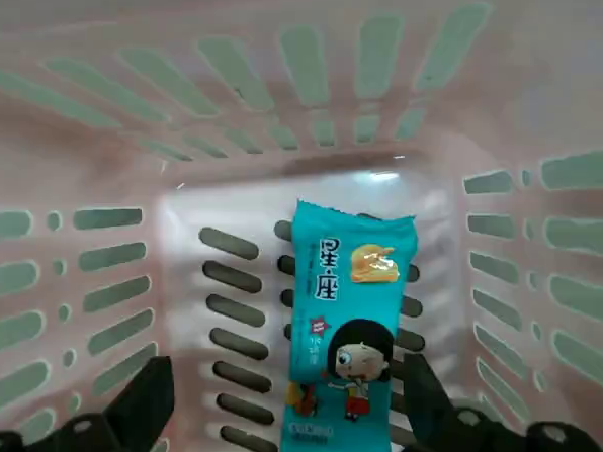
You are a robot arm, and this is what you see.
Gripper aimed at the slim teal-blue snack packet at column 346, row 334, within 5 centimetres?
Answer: Yes
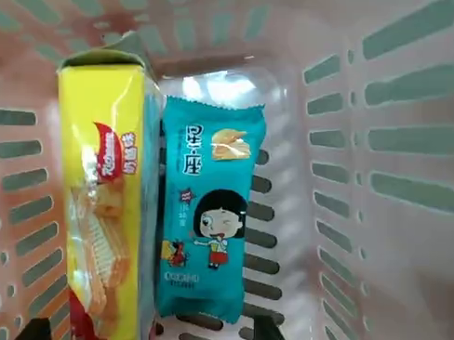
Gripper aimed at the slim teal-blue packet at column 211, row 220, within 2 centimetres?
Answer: No
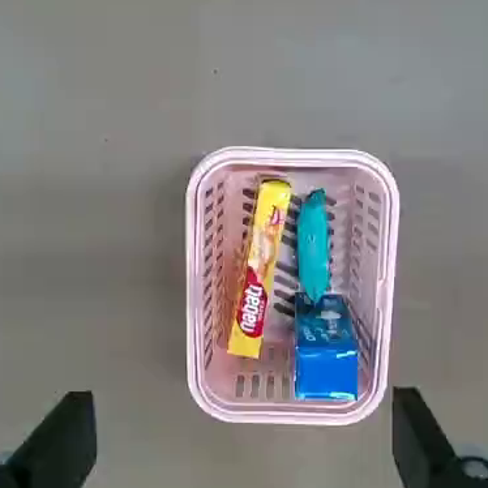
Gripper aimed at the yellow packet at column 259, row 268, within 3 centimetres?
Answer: No
